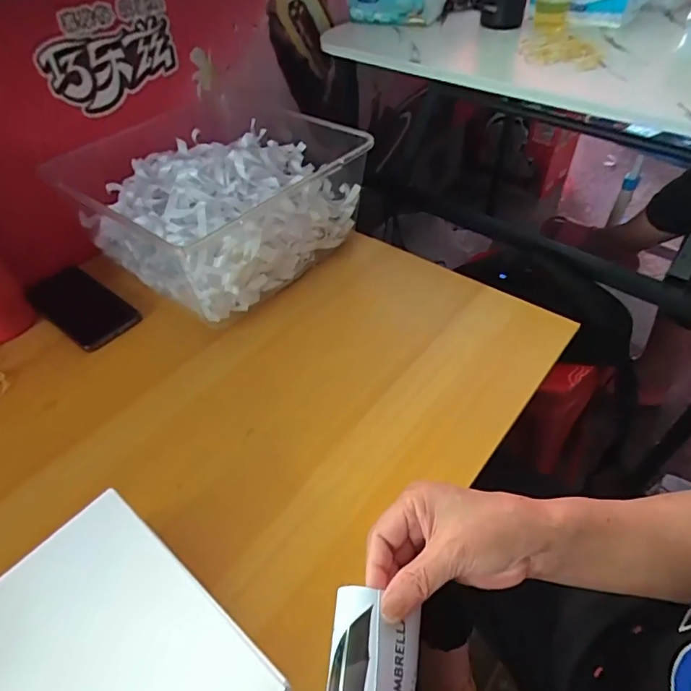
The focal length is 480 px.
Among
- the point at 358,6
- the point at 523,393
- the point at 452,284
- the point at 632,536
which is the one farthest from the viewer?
the point at 358,6

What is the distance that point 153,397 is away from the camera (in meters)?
0.50

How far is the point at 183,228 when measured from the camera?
0.54 metres

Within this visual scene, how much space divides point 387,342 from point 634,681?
1.206 feet

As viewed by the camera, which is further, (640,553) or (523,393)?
(523,393)

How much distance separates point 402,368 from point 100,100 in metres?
0.49

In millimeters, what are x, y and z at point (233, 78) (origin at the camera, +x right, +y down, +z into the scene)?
(-153, -366, 659)

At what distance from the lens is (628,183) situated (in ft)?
4.83

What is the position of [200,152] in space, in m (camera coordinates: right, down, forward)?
(-0.188, -0.250, 0.623)

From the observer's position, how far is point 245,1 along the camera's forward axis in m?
0.66

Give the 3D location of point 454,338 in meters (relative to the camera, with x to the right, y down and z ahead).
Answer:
(0.128, -0.008, 0.566)

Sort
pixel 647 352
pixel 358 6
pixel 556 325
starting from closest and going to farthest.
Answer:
pixel 556 325 → pixel 358 6 → pixel 647 352

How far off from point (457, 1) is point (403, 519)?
858 millimetres

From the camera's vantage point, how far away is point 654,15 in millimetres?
843

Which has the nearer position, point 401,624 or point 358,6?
point 401,624

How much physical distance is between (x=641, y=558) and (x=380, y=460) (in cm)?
21.8

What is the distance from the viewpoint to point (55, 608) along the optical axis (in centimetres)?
30.7

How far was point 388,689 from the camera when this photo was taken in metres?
0.26

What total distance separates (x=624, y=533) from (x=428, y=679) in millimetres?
532

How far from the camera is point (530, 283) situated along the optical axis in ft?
2.42

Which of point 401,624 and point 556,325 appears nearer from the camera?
point 401,624

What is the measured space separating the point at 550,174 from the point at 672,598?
5.950ft

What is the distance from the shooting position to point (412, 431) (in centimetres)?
47.9
